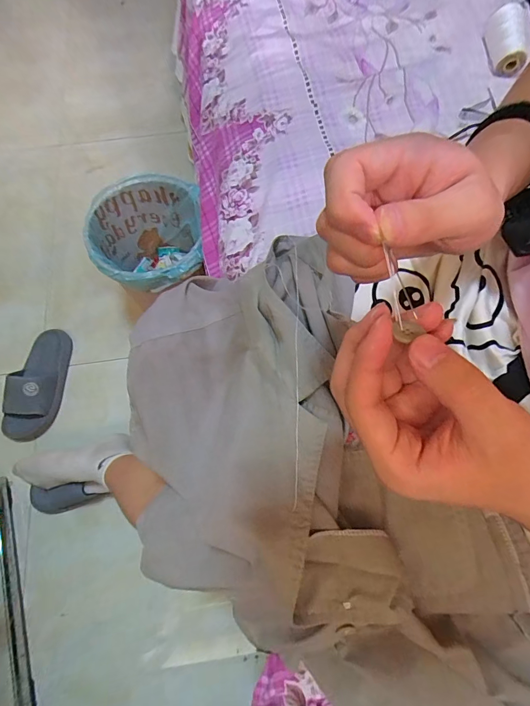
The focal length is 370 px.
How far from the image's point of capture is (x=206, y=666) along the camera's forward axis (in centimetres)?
72.9

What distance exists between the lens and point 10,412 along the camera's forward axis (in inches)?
32.26

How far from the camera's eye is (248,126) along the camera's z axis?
61.4 centimetres

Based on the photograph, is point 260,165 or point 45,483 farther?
point 45,483

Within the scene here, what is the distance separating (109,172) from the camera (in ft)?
3.800

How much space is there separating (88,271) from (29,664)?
2.889 feet

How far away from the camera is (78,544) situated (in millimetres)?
781

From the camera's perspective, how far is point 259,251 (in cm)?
53.3

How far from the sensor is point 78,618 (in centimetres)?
73.8

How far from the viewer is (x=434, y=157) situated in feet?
0.572

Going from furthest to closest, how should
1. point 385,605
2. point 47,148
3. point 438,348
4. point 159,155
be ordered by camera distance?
1. point 159,155
2. point 47,148
3. point 385,605
4. point 438,348

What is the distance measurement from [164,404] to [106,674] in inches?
27.77

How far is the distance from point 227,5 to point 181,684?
1.328 meters

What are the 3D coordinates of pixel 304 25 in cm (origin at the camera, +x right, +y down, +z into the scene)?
(7.6, -62.7, 70.2)

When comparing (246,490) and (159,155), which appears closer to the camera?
(246,490)

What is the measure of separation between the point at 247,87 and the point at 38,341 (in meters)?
0.725

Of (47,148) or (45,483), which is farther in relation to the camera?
(47,148)

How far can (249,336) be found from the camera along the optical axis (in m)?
0.355

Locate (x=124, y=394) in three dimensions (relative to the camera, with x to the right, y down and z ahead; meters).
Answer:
(-0.350, 0.104, 0.913)

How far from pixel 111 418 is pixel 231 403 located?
0.662 metres

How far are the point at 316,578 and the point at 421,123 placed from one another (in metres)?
0.681

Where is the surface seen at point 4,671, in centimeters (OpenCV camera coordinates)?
(-49.0, 60.0, 69.0)

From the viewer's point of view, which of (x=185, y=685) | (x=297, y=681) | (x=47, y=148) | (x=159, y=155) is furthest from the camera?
(x=159, y=155)
